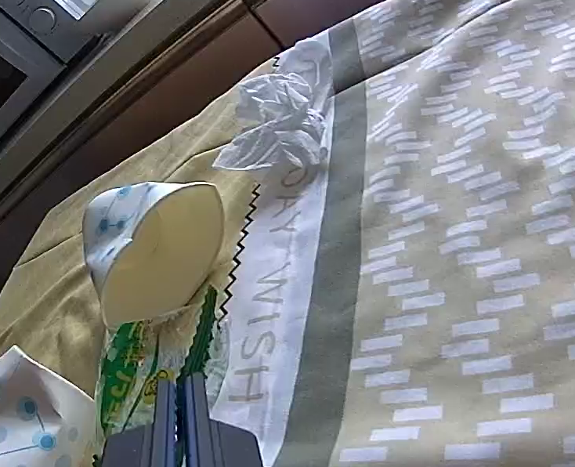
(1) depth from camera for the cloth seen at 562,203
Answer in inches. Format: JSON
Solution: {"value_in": 5.9}
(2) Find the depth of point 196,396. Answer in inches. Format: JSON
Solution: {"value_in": 4.2}
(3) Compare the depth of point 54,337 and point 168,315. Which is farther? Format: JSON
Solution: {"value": "point 54,337"}
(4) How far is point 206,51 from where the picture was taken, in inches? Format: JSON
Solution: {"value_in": 22.3}
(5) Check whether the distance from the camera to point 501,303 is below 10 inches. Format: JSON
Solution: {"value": true}
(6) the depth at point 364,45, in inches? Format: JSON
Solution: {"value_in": 11.4}
